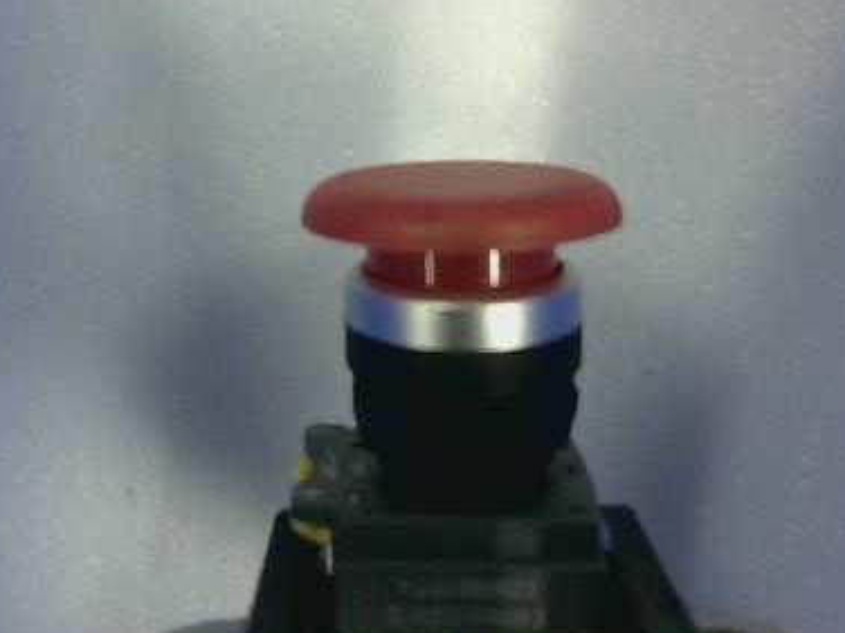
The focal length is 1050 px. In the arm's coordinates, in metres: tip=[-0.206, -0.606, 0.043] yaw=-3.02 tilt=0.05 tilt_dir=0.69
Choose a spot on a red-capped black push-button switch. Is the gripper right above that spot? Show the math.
Red-capped black push-button switch: pixel (461, 331)
Spot straight below the gripper: (452, 571)
Error right in the image ≈ 0.001 m
Error up in the image ≈ 0.045 m
Image right, in the arm's axes = (cos(yaw), sin(yaw)) = (cos(-3.02), sin(-3.02)) = (-0.993, -0.121)
Image up, in the arm's axes = (-sin(yaw), cos(yaw)) = (0.121, -0.993)
Move = error right * image right + error up * image up = 0.001 * (-0.993, -0.121) + 0.045 * (0.121, -0.993) = (0.004, -0.045) m
Target = tip + move = (-0.206, -0.606) + (0.004, -0.045) = (-0.202, -0.651) m
Length of the move = sqrt(0.004^2 + (-0.045)^2) = 0.045 m
Lined up (within 0.02 m)? 0.045 >= 0.02, so no
